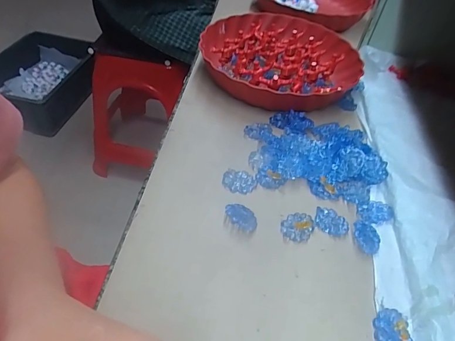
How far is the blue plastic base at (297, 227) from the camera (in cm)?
36.2
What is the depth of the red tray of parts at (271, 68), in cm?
55.3
